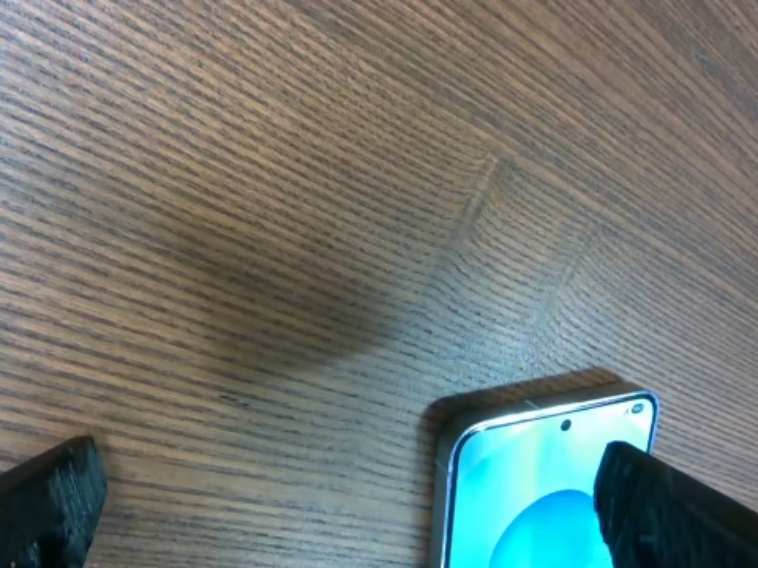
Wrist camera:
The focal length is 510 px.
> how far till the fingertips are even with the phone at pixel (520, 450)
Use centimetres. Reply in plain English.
In the pointing direction, the distance still to close between the jaws and the phone at pixel (520, 450) is 2.8 cm.
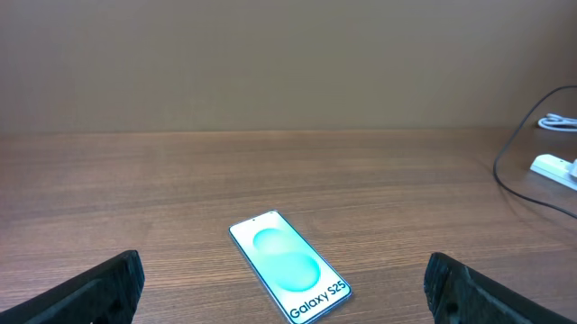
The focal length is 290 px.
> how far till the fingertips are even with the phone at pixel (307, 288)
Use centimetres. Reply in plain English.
In the pointing direction, the distance still to close between the jaws and the phone at pixel (307, 288) is 12.8 cm.
